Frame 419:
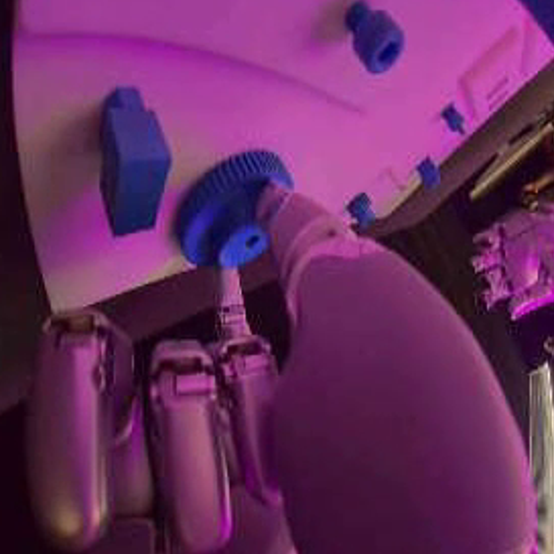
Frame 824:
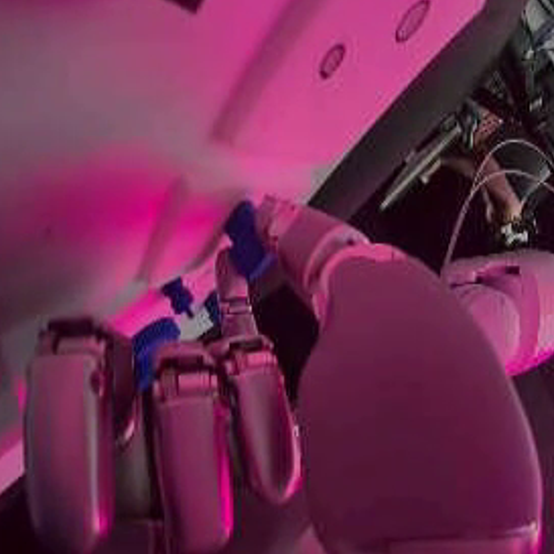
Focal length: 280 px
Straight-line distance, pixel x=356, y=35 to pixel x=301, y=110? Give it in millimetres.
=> 34 mm
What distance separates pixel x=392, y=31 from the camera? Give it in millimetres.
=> 99 mm
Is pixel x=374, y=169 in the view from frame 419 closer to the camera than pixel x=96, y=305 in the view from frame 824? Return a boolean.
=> false
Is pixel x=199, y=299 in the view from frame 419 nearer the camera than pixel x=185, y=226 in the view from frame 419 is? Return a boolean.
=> false
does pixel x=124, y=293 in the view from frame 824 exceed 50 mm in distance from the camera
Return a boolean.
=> true
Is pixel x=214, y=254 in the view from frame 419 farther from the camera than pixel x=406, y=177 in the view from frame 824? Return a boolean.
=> false
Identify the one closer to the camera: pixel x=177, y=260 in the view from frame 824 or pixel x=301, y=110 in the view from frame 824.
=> pixel x=301, y=110 in the view from frame 824
